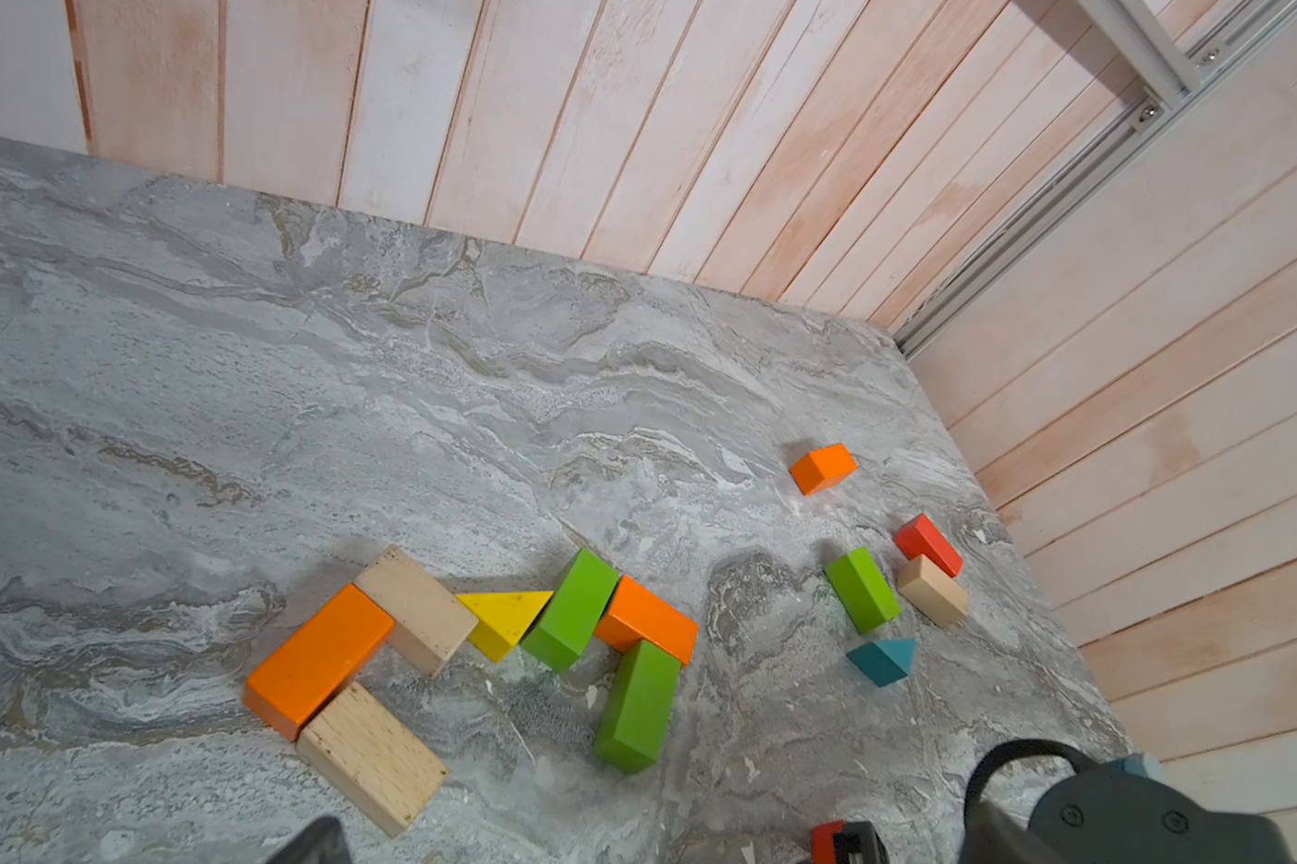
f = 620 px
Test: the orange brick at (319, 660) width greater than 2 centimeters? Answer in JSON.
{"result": true}
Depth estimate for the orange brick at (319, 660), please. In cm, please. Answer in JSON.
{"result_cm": 27.6}
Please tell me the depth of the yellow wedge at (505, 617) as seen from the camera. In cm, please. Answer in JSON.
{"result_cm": 33.1}
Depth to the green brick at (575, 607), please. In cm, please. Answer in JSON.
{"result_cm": 35.4}
